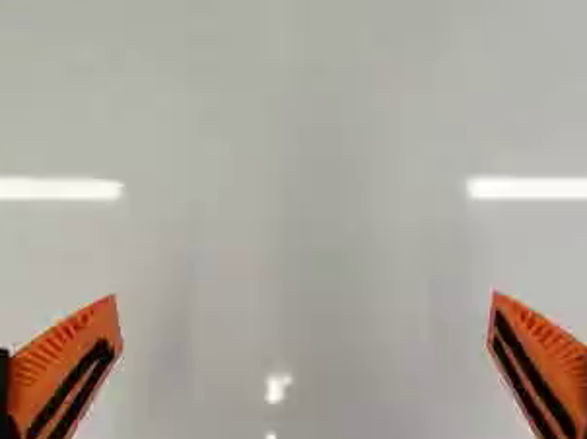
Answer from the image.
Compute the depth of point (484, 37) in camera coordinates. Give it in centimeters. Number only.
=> 35.2
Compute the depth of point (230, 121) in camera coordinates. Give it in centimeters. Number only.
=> 32.4
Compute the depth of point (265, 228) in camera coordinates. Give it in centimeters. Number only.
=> 29.4
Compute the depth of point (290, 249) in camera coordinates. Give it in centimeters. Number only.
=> 28.8
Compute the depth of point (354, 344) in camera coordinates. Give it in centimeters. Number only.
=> 26.7
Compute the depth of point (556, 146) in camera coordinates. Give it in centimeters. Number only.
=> 31.6
